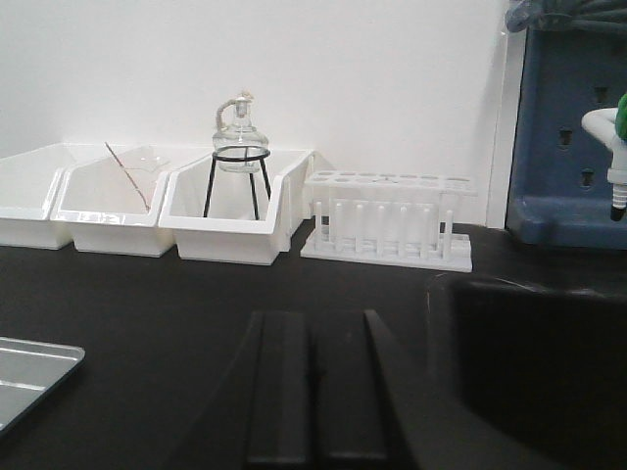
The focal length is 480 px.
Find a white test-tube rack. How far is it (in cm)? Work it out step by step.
Pixel: (375, 217)
Opposite edges: (386, 263), (392, 174)
Size in the image = √((392 - 386)² + (263 - 174)²) = 89 px
Physical size ≈ 12.9 cm
Depth = focal length · physical size / size in the image = 480 · 12.9 / 89 = 69.6 cm
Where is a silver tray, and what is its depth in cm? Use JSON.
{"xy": [33, 366], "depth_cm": 44.7}
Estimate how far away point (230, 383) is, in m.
0.086
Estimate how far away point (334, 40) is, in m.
0.740
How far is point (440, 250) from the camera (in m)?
0.645
